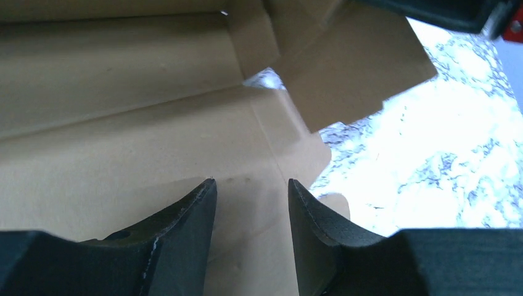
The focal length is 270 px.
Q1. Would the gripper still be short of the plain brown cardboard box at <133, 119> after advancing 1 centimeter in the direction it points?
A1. Yes

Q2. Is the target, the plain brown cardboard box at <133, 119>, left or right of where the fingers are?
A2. left

